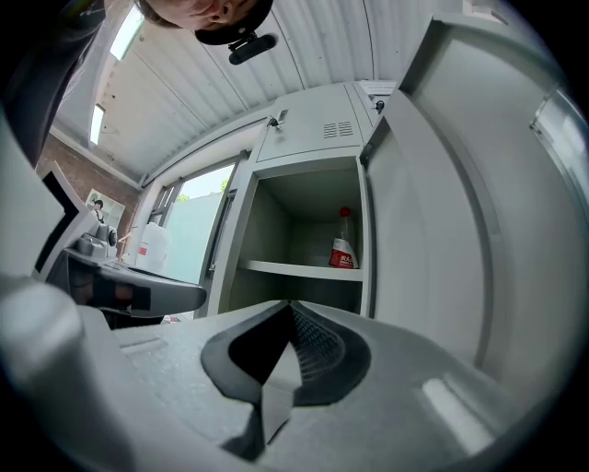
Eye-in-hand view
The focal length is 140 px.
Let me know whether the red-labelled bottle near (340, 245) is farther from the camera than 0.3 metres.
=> yes
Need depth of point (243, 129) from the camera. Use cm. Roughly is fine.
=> 137 centimetres
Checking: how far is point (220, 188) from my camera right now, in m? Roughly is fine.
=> 1.64 metres
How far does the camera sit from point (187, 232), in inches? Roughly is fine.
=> 61 inches
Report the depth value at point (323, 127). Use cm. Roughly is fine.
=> 30 centimetres
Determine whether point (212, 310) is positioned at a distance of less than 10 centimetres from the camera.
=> no
